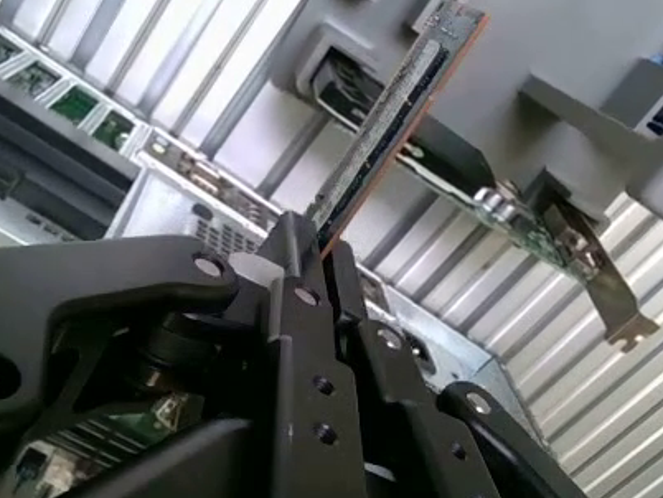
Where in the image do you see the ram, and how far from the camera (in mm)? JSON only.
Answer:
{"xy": [386, 116], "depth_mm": 145}

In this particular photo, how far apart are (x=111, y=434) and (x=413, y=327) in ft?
0.681

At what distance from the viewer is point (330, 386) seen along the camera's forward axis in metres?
0.093

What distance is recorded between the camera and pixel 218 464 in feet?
0.250

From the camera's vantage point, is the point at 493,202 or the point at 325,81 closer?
the point at 325,81

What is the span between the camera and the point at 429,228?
15.26 inches

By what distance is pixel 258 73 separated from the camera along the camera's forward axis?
0.337 m

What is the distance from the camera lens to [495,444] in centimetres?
10.8

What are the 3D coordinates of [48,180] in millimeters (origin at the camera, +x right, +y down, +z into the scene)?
(-90, -22, 202)

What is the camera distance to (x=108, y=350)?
0.308 feet

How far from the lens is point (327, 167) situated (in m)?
0.364

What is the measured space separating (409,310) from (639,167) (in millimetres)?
184

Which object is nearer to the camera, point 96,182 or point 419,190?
point 96,182

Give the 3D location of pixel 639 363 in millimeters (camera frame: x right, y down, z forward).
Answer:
(204, 77, 446)

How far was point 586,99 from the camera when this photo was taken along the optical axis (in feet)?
1.167

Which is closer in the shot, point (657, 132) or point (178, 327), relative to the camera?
point (178, 327)

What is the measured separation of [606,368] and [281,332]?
399 millimetres

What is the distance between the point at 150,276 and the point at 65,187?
0.126m
